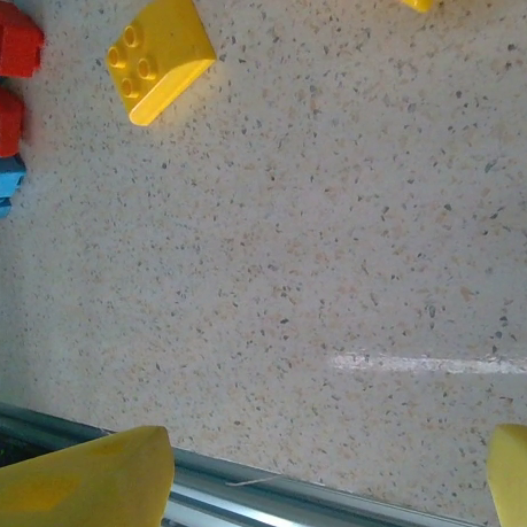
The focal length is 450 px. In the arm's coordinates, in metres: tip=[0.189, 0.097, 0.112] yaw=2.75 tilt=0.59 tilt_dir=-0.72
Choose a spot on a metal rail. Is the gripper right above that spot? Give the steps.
Metal rail: at (297, 505)
Spot straight below the gripper: (467, 304)
Error right in the image ≈ -0.092 m
Error up in the image ≈ -0.148 m
Image right, in the arm's axes = (cos(yaw), sin(yaw)) = (cos(2.75), sin(2.75)) = (-0.924, 0.382)
Image up, in the arm's axes = (-sin(yaw), cos(yaw)) = (-0.382, -0.924)
Move = error right × image right + error up × image up = -0.092 × (-0.924, 0.382) + (-0.148) × (-0.382, -0.924) = (0.142, 0.102) m
Target = tip + move = (0.189, 0.097) + (0.142, 0.102) = (0.331, 0.199) m
Length of the move = √(0.142² + 0.102²) = 0.175 m
Lined up (within 0.02 m)? 0.175 ≥ 0.02, so no
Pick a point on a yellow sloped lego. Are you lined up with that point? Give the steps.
Yellow sloped lego: at (160, 57)
Spot straight below the gripper: (467, 304)
Error right in the image ≈ -0.142 m
Error up in the image ≈ 0.102 m
Image right, in the arm's axes = (cos(yaw), sin(yaw)) = (cos(2.75), sin(2.75)) = (-0.924, 0.382)
Image up, in the arm's axes = (-sin(yaw), cos(yaw)) = (-0.382, -0.924)
Move = error right × image right + error up × image up = -0.142 × (-0.924, 0.382) + 0.102 × (-0.382, -0.924) = (0.092, -0.148) m
Target = tip + move = (0.189, 0.097) + (0.092, -0.148) = (0.281, -0.051) m
Length of the move = √(0.092² + (-0.148)²) = 0.174 m
Lined up (within 0.02 m)? 0.174 ≥ 0.02, so no
